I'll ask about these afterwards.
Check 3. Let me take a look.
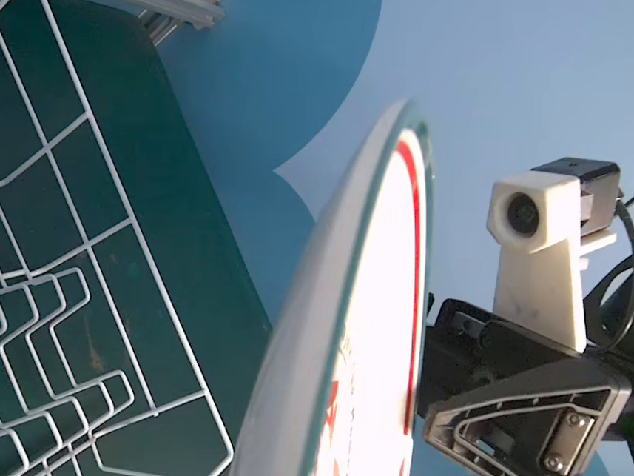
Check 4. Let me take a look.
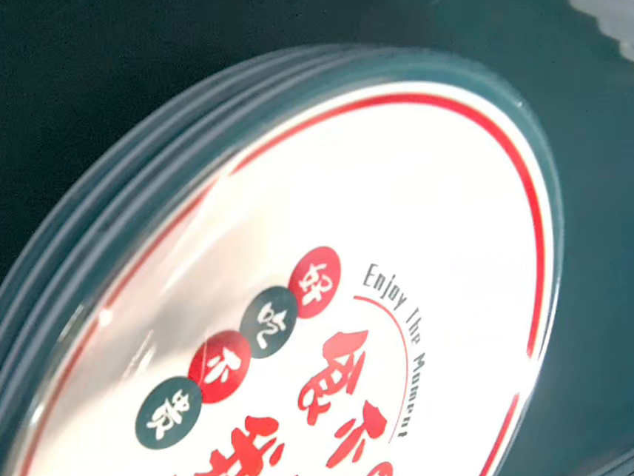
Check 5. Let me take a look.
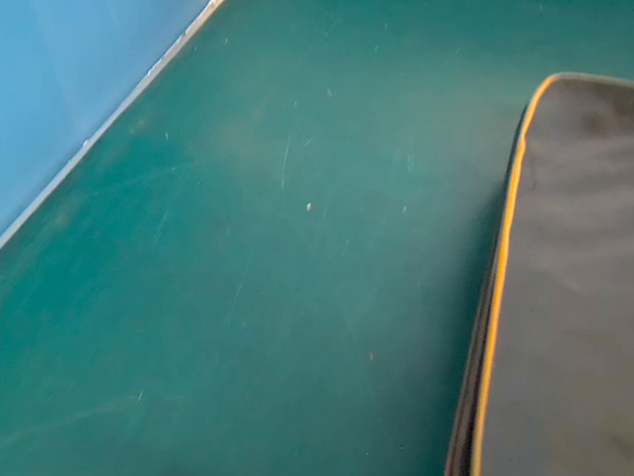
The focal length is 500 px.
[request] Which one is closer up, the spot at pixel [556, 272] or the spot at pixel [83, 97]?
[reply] the spot at pixel [556, 272]
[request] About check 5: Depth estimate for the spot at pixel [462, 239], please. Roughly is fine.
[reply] 24 cm
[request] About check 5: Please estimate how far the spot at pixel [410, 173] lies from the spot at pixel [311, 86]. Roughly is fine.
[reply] 9 cm
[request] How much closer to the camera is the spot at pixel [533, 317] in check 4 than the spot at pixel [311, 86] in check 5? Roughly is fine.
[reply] 11 cm
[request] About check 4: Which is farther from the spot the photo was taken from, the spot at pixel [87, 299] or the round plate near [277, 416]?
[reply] the round plate near [277, 416]
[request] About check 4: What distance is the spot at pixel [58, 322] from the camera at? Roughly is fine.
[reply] 7 cm
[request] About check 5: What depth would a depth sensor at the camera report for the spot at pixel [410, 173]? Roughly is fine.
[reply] 27 cm
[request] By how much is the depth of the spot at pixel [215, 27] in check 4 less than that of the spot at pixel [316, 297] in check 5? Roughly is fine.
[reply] 10 cm
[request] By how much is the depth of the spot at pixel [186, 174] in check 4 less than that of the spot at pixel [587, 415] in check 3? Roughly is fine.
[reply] 17 cm
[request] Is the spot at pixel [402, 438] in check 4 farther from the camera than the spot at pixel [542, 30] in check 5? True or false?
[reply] false
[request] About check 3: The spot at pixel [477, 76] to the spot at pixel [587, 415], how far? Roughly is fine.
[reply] 48 cm
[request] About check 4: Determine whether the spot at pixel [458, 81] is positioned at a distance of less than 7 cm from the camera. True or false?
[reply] false
